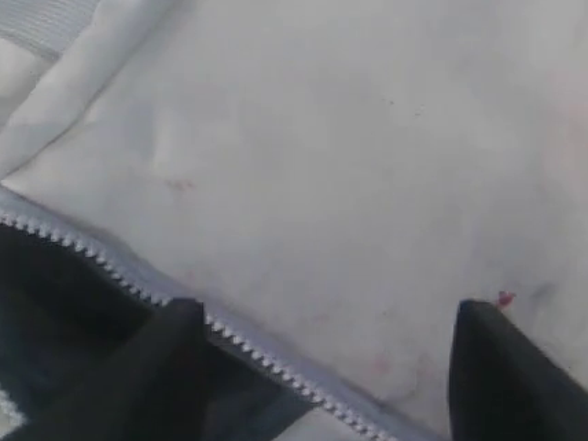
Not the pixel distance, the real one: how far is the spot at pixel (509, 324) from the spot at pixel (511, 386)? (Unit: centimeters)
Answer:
2
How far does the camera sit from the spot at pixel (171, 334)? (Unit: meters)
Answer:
0.10
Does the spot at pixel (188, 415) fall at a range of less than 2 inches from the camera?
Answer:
no
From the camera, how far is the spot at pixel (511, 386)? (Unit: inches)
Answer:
4
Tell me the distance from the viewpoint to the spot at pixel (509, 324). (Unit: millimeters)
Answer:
108
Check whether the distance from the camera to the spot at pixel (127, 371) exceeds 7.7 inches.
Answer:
no
